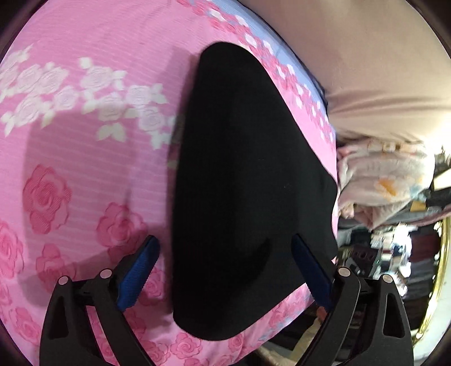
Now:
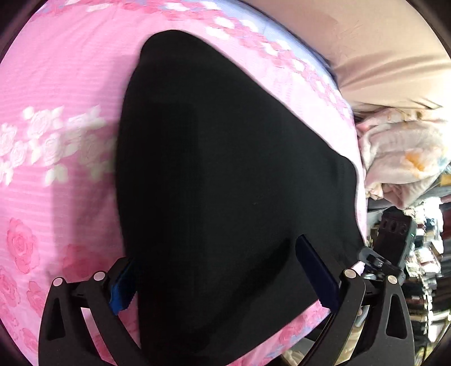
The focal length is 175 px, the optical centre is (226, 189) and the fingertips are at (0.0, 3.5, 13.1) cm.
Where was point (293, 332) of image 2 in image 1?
[280, 318]
